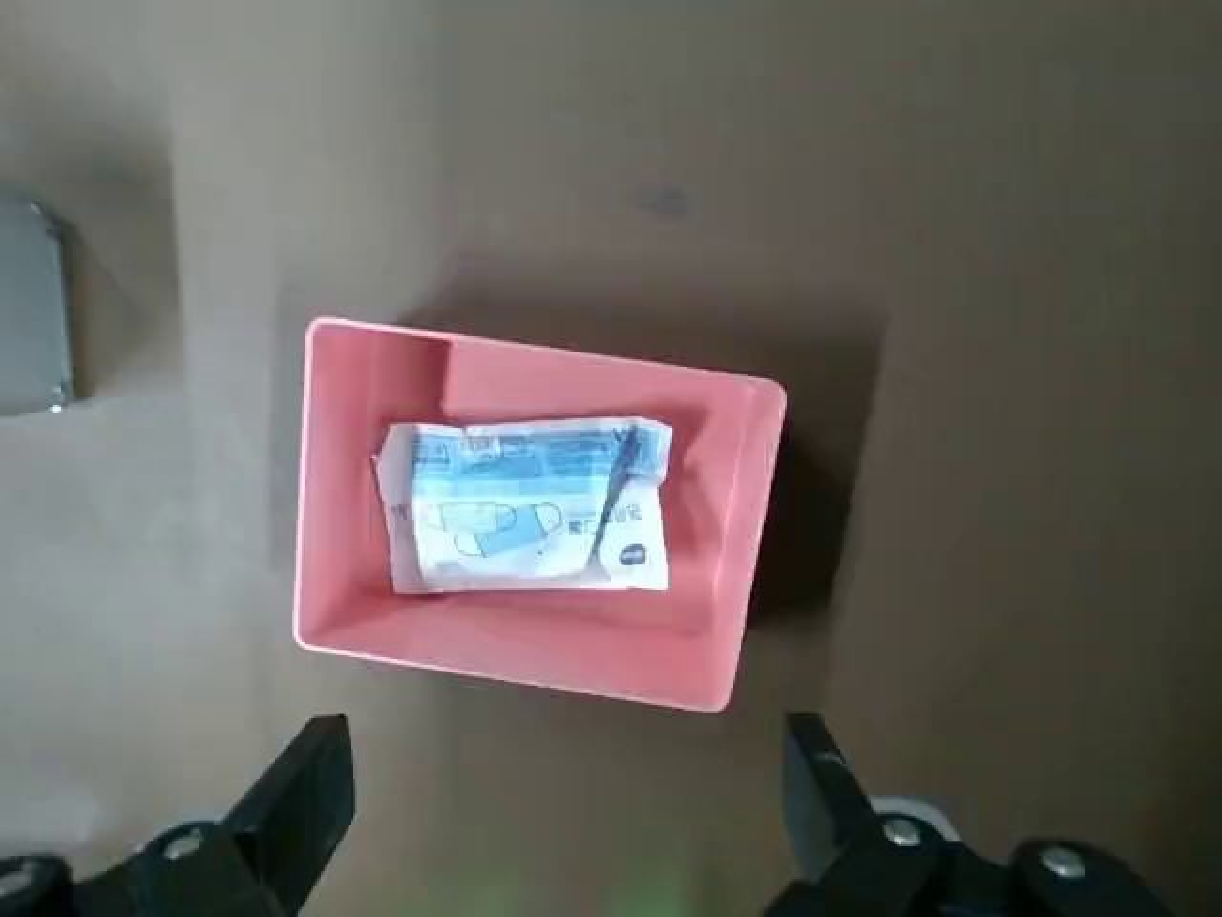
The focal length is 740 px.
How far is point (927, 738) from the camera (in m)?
0.631
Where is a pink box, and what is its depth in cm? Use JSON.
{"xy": [518, 660], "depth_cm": 55.5}
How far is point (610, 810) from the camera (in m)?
0.664
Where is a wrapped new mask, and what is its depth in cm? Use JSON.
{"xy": [526, 509], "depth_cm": 58.4}
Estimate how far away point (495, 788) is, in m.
0.666
